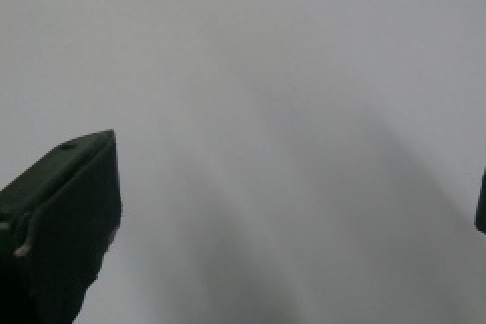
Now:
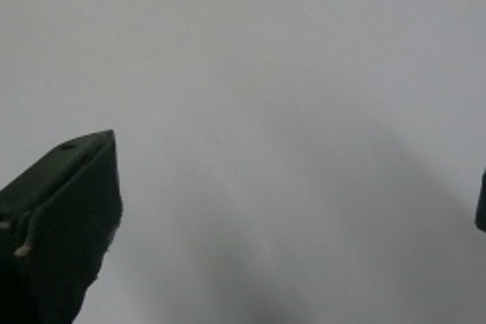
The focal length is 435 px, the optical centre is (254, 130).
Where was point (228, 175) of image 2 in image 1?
[224, 184]
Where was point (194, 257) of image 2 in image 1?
[186, 264]
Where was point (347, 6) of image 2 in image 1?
[354, 15]
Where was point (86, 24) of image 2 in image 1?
[88, 13]
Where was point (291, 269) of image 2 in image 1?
[281, 282]
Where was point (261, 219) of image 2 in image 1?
[255, 231]
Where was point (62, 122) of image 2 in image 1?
[60, 116]
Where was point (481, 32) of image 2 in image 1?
[484, 53]
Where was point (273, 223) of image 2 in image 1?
[266, 235]
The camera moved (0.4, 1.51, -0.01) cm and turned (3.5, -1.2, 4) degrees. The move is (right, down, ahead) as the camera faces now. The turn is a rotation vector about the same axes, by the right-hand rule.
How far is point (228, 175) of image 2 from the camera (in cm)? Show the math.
Match in image 1: (224, 184)
Lens distortion: small
Corrected for the turn = (224, 184) rotated by (-3.5, 1.2, -4) degrees = (238, 213)
Shift in y = 213 − 175 = 38 px
Pixels from centre = 213 − 130 = 83 px
Depth = (focal length × move down − pixels from centre × move ahead) / shift = (435 × 1.51 − 83 × (-0.01)) / 38 = (656.85 − (-0.83)) / 38 = 657.68 / 38 = 17.3 cm
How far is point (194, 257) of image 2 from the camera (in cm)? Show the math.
Match in image 1: (186, 264)
Lens distortion: small
Corrected for the turn = (186, 264) rotated by (-3.5, 1.2, -4) degrees = (205, 297)
Shift in y = 297 − 257 = 40 px
Pixels from centre = 297 − 130 = 167 px
Depth = (focal length × move down − pixels from centre × move ahead) / shift = (435 × 1.51 − 167 × (-0.01)) / 40 = (656.85 − (-1.67)) / 40 = 658.52 / 40 = 16.5 cm
